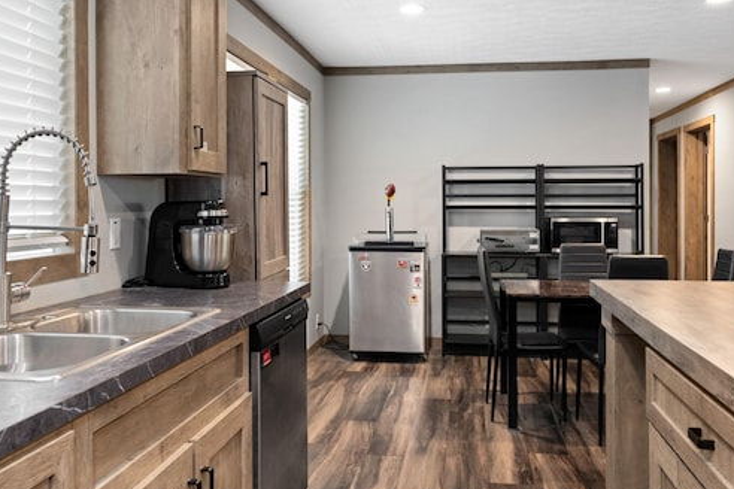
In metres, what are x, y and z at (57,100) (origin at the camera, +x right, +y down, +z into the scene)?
(-1.02, -0.48, 2.25)

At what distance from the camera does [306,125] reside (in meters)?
5.45

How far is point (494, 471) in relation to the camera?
3.07 metres

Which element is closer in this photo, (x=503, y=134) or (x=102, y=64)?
(x=102, y=64)

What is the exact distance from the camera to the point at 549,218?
5.70 m

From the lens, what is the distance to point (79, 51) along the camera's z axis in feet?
7.48

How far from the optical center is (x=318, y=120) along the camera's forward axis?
586 centimetres

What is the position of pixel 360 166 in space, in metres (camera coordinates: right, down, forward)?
(-0.06, -0.70, 6.05)

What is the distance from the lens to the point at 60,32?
2.26 m

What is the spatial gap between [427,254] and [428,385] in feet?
4.55

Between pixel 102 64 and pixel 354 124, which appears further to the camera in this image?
pixel 354 124

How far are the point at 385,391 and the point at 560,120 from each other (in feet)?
9.45

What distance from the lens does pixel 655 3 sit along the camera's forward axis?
13.6 ft

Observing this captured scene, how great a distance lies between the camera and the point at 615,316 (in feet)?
6.95

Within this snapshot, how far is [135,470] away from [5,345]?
55 cm

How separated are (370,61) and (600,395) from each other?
345 centimetres

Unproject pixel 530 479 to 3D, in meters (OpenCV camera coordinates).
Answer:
(0.72, 1.04, 2.99)

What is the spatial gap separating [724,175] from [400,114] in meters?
3.37

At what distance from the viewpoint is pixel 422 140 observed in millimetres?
5970

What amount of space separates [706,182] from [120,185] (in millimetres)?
7045

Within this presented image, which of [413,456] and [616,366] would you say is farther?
[413,456]

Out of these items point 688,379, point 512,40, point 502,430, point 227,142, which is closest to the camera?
point 688,379

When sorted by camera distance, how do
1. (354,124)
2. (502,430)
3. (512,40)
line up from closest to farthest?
(502,430), (512,40), (354,124)
